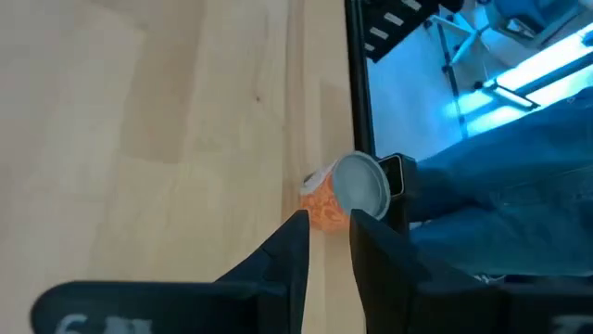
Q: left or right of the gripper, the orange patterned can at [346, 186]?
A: right
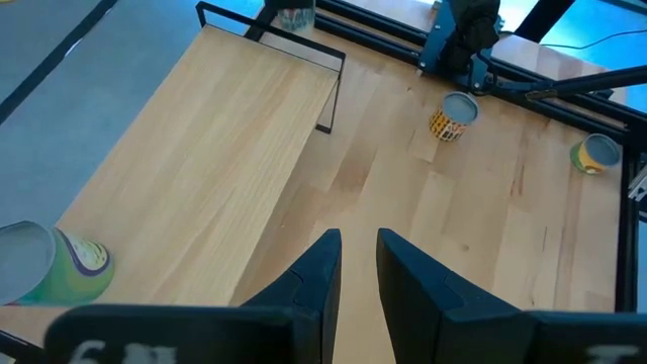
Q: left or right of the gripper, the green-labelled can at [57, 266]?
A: left
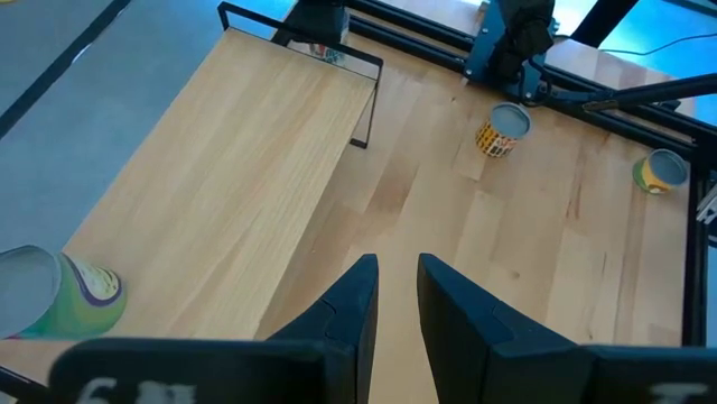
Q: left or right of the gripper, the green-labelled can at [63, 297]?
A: left
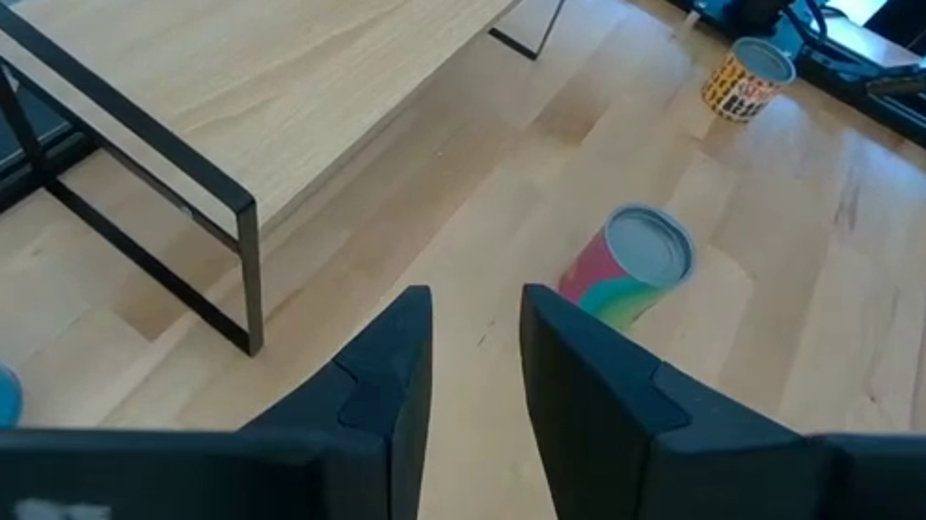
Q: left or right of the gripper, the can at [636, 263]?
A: right
